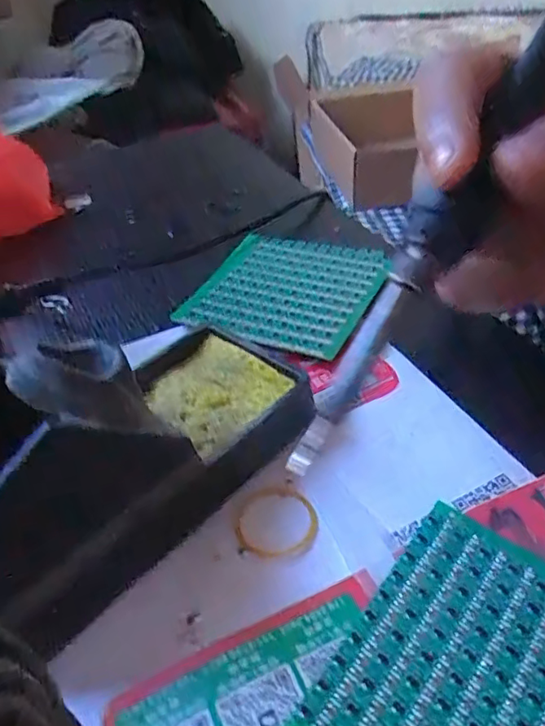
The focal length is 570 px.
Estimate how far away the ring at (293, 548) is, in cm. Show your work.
Endpoints: (234, 522), (319, 522)
Physical size: about 3.3 cm
Size in pixels = 319 - 234 = 85 px
Distance = focal length * physical size / size in pixels = 570 * 3.3 / 85 = 22.1 cm
